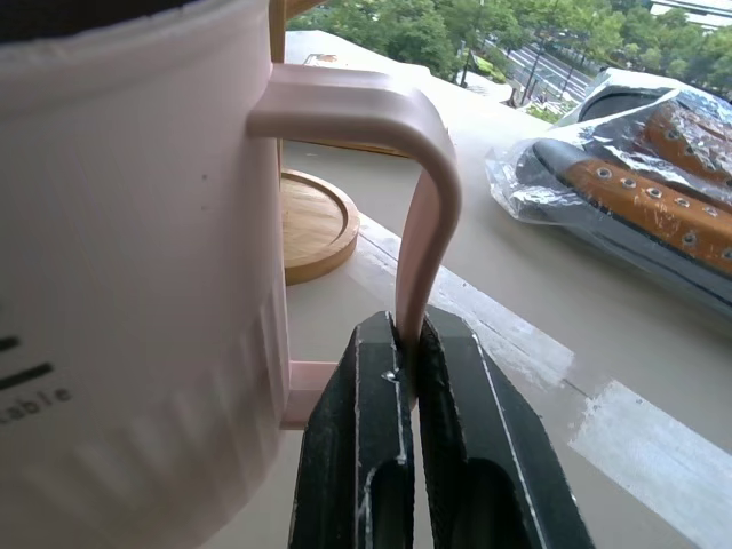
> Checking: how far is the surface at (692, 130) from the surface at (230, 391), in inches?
I get 13.2 inches.
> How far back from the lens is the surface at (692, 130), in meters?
Looks like 0.293 meters.
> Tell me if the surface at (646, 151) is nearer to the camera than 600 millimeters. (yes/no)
yes
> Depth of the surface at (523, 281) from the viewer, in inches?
Estimated at 10.1 inches.
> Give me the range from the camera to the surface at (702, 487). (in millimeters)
Somewhere near 165 millimeters.
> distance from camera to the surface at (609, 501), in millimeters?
I'd say 156 millimeters.
